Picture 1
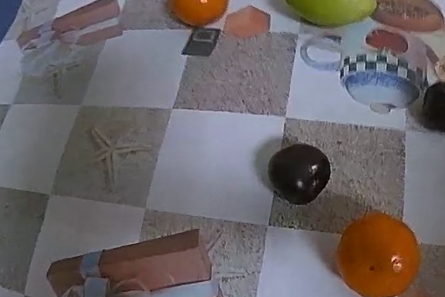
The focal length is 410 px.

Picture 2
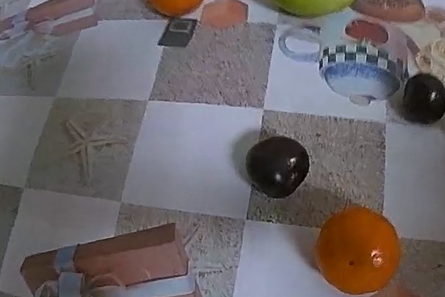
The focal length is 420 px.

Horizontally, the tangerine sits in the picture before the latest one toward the right.
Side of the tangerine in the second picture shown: right.
